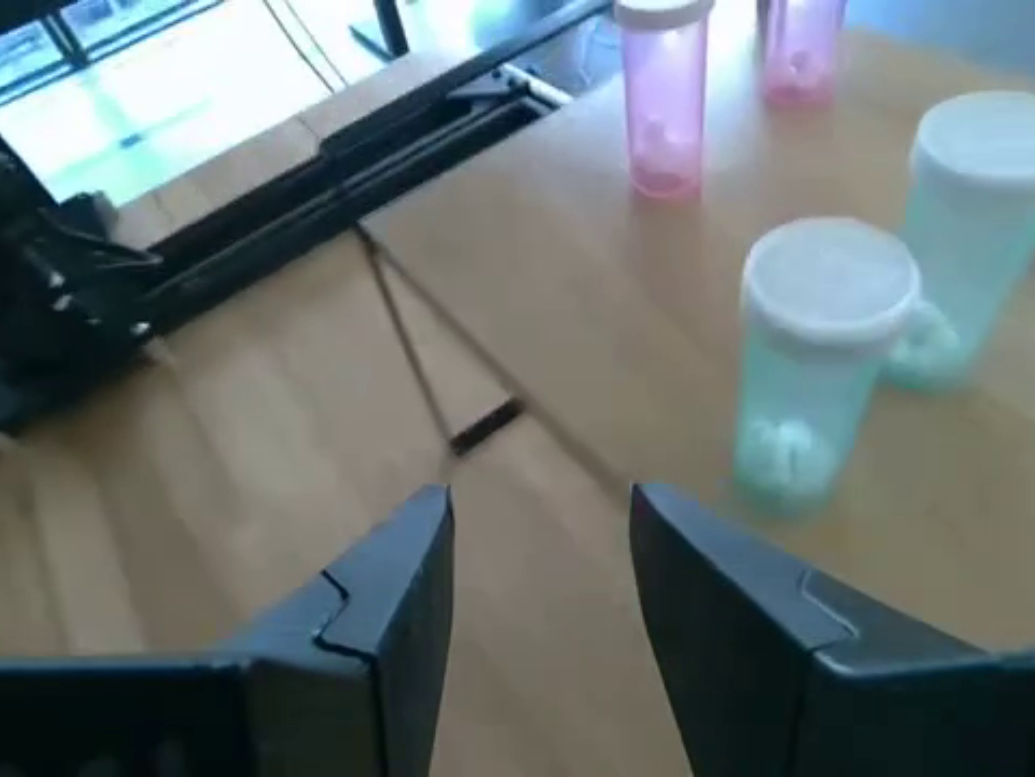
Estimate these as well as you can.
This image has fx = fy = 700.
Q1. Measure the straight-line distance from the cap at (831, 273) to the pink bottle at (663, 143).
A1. 11.5cm.

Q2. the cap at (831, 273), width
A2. 2.7cm.

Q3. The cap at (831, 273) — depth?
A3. 11.2cm.

